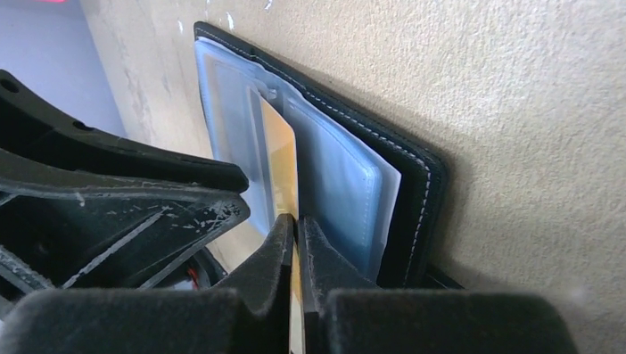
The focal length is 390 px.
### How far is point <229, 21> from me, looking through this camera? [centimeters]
Roughly 17 centimeters

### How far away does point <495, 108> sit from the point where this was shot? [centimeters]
Roughly 8 centimeters

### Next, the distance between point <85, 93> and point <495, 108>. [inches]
Roughly 26 inches

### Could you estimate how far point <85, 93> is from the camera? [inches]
Roughly 24 inches

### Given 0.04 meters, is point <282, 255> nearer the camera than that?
No

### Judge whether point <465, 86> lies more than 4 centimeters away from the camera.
Yes

